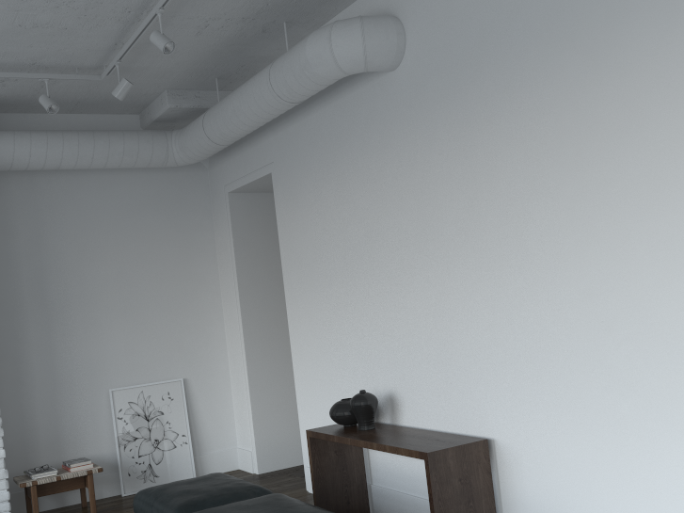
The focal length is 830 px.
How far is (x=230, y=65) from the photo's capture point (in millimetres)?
6210

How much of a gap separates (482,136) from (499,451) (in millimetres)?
1602

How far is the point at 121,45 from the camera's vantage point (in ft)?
18.1

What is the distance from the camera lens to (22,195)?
6840 mm

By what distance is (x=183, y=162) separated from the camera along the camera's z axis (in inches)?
277

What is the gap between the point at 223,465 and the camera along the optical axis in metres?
7.41

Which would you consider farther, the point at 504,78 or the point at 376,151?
the point at 376,151

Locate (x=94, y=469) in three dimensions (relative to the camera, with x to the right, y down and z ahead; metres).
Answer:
(-1.89, 1.63, 6.38)

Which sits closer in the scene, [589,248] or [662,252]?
[662,252]

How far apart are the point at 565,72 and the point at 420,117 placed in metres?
1.13

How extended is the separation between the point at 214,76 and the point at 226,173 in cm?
103

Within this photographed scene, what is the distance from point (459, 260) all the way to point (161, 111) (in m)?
3.42

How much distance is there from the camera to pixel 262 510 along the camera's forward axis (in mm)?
3880

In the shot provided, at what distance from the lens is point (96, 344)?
7.00 metres

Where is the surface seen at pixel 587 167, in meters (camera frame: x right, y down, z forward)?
(1.06, -0.38, 3.59)

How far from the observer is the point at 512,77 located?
396 cm

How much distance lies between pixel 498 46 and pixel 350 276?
1.96 m

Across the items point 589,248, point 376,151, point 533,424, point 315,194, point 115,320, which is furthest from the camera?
point 115,320

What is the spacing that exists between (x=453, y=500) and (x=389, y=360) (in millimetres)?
1192

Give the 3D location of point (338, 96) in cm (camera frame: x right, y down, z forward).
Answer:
(-2, -104, 544)

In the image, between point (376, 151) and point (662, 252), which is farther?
point (376, 151)

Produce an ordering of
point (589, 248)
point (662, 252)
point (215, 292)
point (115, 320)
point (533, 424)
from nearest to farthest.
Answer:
point (662, 252) → point (589, 248) → point (533, 424) → point (115, 320) → point (215, 292)

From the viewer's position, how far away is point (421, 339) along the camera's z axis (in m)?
4.79
